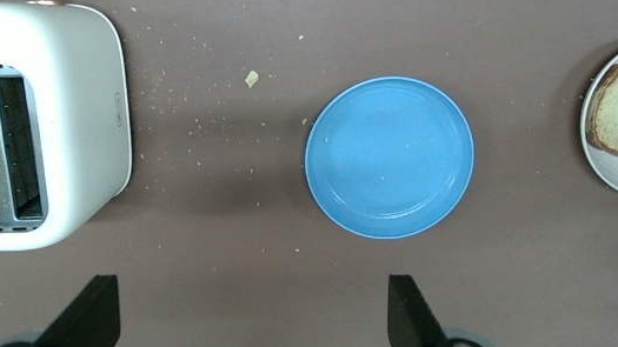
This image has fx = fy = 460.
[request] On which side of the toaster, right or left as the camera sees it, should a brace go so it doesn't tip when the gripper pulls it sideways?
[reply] Right.
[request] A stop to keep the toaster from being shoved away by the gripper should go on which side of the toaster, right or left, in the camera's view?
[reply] Left.
